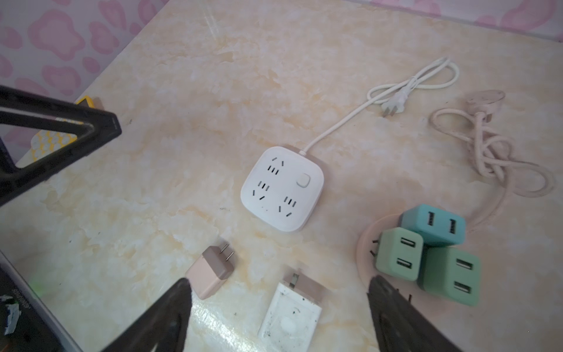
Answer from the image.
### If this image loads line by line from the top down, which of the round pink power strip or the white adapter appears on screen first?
the round pink power strip

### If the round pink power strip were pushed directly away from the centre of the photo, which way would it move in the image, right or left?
right

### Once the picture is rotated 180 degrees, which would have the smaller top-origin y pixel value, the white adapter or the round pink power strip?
the white adapter

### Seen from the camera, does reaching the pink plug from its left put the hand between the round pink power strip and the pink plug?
no

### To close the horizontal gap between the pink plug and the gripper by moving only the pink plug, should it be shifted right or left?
right

